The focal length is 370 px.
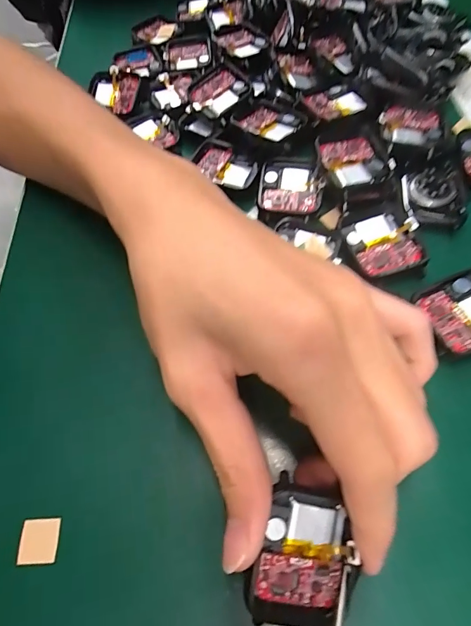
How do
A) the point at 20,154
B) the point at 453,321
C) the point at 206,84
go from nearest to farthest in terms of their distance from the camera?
the point at 453,321 < the point at 20,154 < the point at 206,84

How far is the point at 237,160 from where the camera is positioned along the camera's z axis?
0.232m

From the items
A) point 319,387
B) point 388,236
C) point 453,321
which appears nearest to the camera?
point 319,387

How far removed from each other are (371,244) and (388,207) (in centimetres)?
2.7

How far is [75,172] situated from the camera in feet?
0.593

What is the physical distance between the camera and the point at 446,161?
0.709ft

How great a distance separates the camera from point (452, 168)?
0.703ft

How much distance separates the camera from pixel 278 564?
13.3 cm

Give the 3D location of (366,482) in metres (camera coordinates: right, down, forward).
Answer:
(0.039, 0.051, 0.114)

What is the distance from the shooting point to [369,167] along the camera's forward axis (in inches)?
8.29

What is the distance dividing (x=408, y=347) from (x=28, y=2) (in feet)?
3.234

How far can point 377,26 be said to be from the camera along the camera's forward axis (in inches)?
10.57

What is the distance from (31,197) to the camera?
0.238 m

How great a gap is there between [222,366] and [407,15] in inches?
13.06

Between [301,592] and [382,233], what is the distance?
6.57 inches

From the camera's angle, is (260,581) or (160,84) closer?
(260,581)

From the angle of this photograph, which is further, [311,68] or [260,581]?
[311,68]

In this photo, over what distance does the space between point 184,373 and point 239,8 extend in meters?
0.308

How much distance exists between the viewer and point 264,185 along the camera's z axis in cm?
22.0

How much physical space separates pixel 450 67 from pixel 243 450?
280mm

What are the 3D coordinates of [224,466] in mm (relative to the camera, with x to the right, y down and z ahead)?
(-4, 53, 130)

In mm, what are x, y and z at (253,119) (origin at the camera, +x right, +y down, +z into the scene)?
(12, -124, 234)

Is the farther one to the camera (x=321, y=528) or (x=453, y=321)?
(x=453, y=321)
